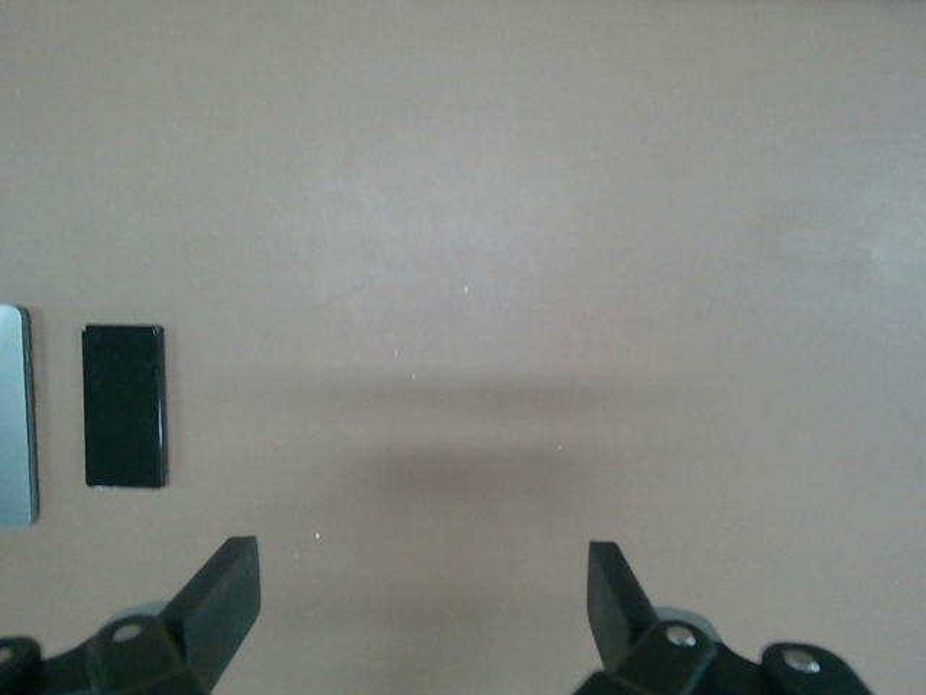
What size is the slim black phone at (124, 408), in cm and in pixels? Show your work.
Real size: about 15.4 cm
Endpoints: (122, 327), (126, 486)
Apparent size = sqrt((126 - 122)^2 + (486 - 327)^2) = 159 px
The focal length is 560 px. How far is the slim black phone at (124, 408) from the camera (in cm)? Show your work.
Depth = focal length * real size / apparent size = 560 * 15.4 / 159 = 54.2 cm
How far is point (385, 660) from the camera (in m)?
0.571
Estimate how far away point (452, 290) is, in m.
0.538
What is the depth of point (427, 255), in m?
0.534
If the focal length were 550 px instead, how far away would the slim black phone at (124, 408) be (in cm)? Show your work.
Depth = focal length * real size / apparent size = 550 * 15.4 / 159 = 53.3 cm
